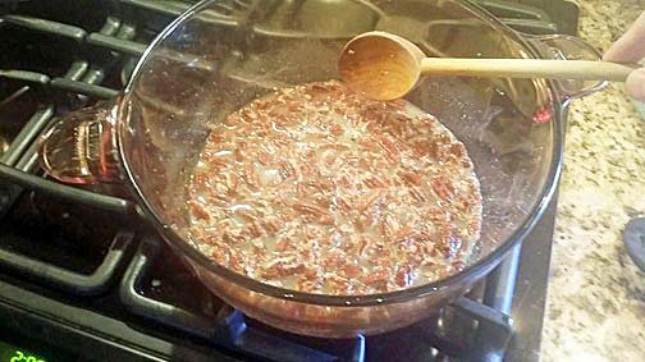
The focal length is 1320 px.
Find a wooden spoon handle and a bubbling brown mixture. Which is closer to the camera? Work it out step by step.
Wooden spoon handle: at (529, 68), depth ≈ 78.2 cm
Bubbling brown mixture: at (333, 193), depth ≈ 87.9 cm
Depths: 78.2 < 87.9
Closer: wooden spoon handle
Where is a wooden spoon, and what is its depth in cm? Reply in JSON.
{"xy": [407, 65], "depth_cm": 84.0}
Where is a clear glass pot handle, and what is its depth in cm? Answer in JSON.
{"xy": [83, 146], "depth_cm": 77.8}
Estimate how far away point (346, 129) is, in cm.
92.7
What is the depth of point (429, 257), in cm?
83.9
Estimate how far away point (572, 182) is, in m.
0.887
